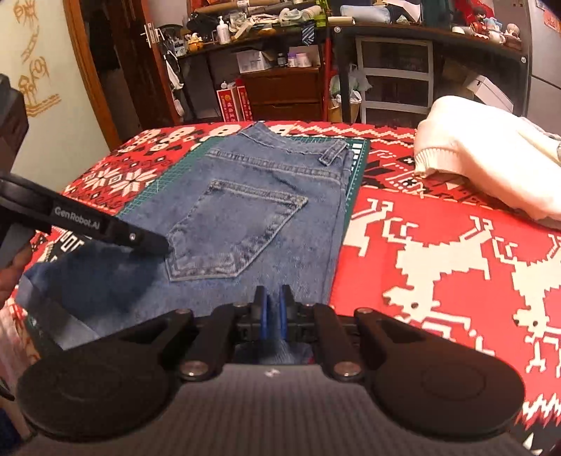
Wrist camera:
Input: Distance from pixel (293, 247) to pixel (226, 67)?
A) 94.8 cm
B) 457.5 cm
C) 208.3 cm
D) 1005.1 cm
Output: C
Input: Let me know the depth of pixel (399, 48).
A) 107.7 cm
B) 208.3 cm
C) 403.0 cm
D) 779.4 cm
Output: A
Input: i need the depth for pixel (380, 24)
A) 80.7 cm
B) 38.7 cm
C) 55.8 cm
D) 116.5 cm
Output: A
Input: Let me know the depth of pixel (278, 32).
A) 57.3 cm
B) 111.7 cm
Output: B
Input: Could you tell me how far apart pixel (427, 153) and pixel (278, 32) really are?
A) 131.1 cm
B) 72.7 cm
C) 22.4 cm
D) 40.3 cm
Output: A
